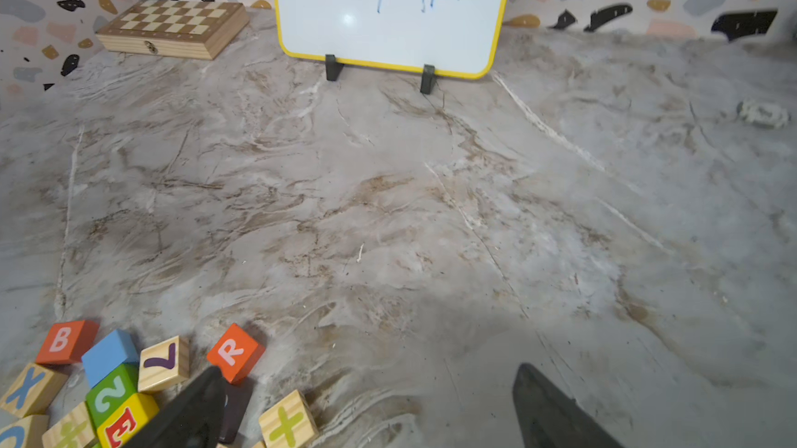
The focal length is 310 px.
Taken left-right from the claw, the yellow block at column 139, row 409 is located 16 cm to the left.
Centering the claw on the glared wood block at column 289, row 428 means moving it 5 cm to the left and 12 cm down.
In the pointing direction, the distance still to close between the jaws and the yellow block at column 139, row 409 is 7 cm.
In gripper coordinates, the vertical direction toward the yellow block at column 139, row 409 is down.
